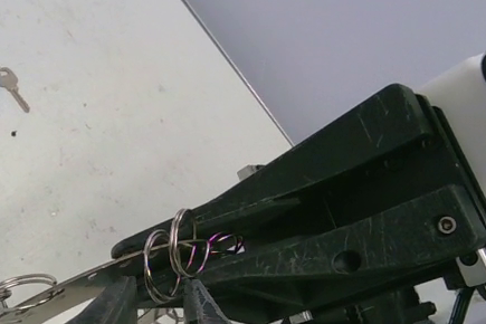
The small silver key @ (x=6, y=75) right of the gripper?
No.
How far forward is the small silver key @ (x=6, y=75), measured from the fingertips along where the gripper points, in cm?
34.6
